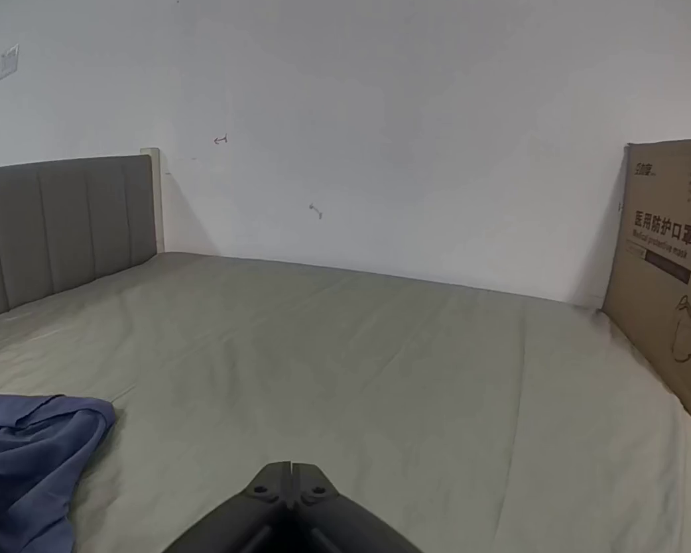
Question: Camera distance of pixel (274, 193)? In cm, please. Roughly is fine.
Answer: About 116 cm

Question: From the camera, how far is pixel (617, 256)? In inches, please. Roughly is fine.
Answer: About 37 in

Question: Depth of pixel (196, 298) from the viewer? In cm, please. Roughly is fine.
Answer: About 82 cm

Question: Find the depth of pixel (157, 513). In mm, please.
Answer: About 270 mm

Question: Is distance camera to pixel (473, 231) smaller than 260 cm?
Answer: Yes

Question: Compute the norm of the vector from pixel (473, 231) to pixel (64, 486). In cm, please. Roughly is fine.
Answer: About 108 cm

